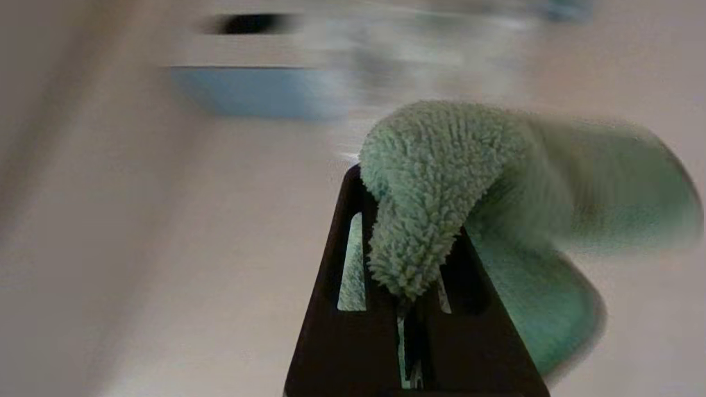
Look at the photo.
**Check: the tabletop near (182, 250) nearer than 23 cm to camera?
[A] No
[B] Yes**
[A]

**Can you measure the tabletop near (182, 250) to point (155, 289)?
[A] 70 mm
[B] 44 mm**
[B]

